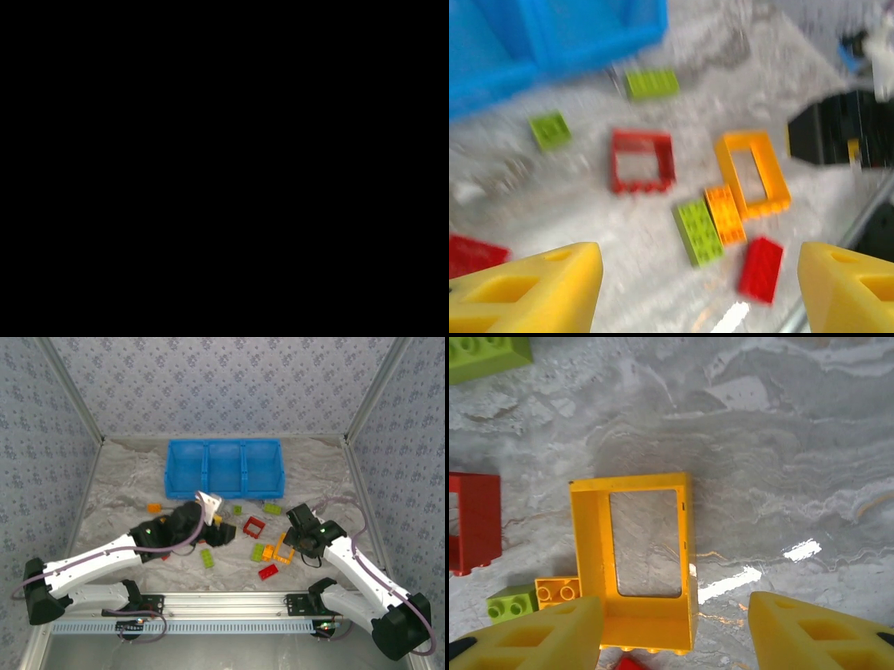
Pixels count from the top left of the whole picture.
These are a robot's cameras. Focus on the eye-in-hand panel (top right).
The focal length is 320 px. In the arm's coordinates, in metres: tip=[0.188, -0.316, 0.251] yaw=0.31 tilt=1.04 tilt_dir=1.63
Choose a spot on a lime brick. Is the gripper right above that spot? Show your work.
Lime brick: pixel (697, 231)
Where the gripper would land: (599, 306)
Error right in the image ≈ 0.086 m
Error up in the image ≈ 0.072 m
Image right, in the arm's axes = (cos(yaw), sin(yaw)) = (cos(0.31), sin(0.31)) = (0.952, 0.305)
Image up, in the arm's axes = (-sin(yaw), cos(yaw)) = (-0.305, 0.952)
Move = error right × image right + error up × image up = 0.086 × (0.952, 0.305) + 0.072 × (-0.305, 0.952) = (0.060, 0.095) m
Goal = tip + move = (0.188, -0.316) + (0.060, 0.095) = (0.248, -0.221) m
Distance to move = √(0.060² + 0.095²) = 0.112 m
Lined up (within 0.02 m)? 0.112 ≥ 0.02, so no
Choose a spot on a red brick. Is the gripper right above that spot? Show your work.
Red brick: pixel (761, 267)
Where the gripper would land: (599, 306)
Error right in the image ≈ 0.157 m
Error up in the image ≈ 0.041 m
Image right, in the arm's axes = (cos(yaw), sin(yaw)) = (cos(0.31), sin(0.31)) = (0.952, 0.305)
Image up, in the arm's axes = (-sin(yaw), cos(yaw)) = (-0.305, 0.952)
Move = error right × image right + error up × image up = 0.157 × (0.952, 0.305) + 0.041 × (-0.305, 0.952) = (0.137, 0.087) m
Goal = tip + move = (0.188, -0.316) + (0.137, 0.087) = (0.325, -0.229) m
Distance to move = √(0.137² + 0.087²) = 0.162 m
Lined up (within 0.02 m)? 0.162 ≥ 0.02, so no
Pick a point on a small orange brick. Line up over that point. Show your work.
Small orange brick: pixel (725, 218)
Where the gripper would land: (599, 306)
Error right in the image ≈ 0.117 m
Error up in the image ≈ 0.089 m
Image right, in the arm's axes = (cos(yaw), sin(yaw)) = (cos(0.31), sin(0.31)) = (0.952, 0.305)
Image up, in the arm's axes = (-sin(yaw), cos(yaw)) = (-0.305, 0.952)
Move = error right × image right + error up × image up = 0.117 × (0.952, 0.305) + 0.089 × (-0.305, 0.952) = (0.084, 0.120) m
Goal = tip + move = (0.188, -0.316) + (0.084, 0.120) = (0.272, -0.196) m
Distance to move = √(0.084² + 0.120²) = 0.146 m
Lined up before moving (within 0.02 m)? 0.146 ≥ 0.02, so no
